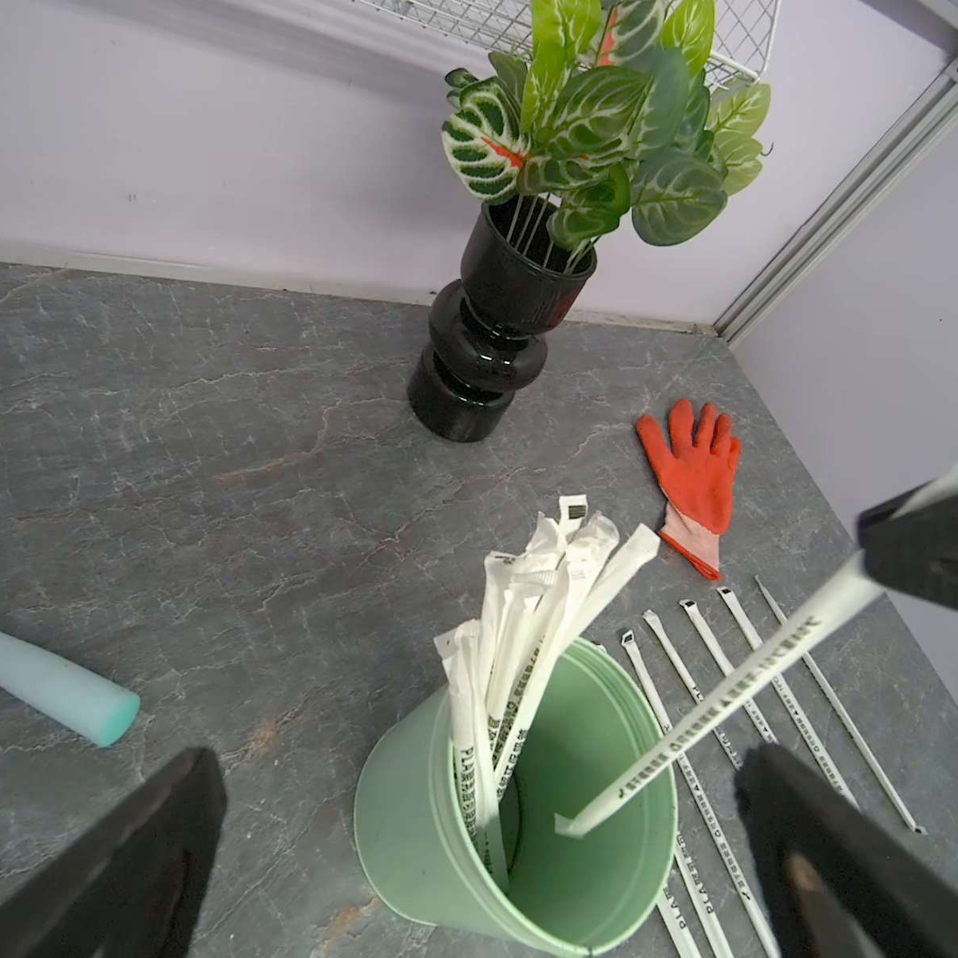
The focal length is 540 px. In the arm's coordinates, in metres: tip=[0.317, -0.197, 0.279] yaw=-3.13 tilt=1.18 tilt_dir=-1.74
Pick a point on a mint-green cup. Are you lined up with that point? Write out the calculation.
Mint-green cup: pixel (434, 863)
Going straight down, the gripper lands at: (277, 878)
Offset right in the image ≈ 0.043 m
Offset up in the image ≈ -0.001 m
Image right, in the arm's axes = (cos(yaw), sin(yaw)) = (cos(-3.13), sin(-3.13)) = (-1.000, -0.012)
Image up, in the arm's axes = (-sin(yaw), cos(yaw)) = (0.012, -1.000)
Move = offset right × image right + offset up × image up = 0.043 × (-1.000, -0.012) + (-0.001) × (0.012, -1.000) = (-0.043, 0.000) m
Goal = tip + move = (0.317, -0.197) + (-0.043, 0.000) = (0.274, -0.197) m
Distance to move = √((-0.043)² + 0.000²) = 0.043 m
Lined up (within 0.02 m)? 0.043 ≥ 0.02, so no
